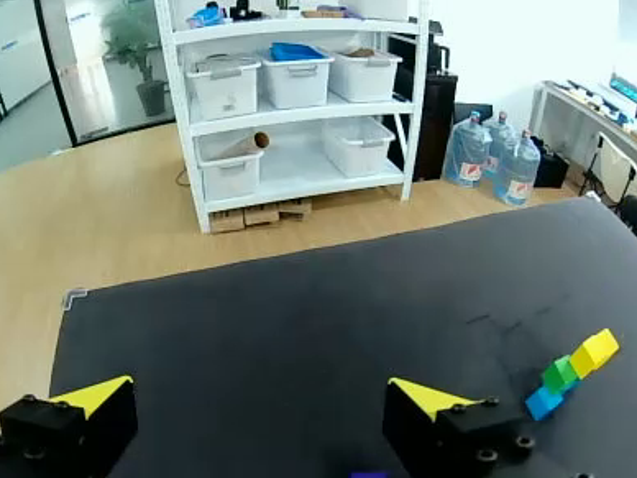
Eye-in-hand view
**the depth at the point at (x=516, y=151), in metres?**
1.847

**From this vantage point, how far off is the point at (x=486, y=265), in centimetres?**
49.3

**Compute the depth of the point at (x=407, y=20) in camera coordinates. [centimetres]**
129.4

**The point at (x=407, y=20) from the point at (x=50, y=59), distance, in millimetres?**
2753

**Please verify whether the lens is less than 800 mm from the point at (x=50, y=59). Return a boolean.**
false

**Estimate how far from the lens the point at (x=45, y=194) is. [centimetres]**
192.5

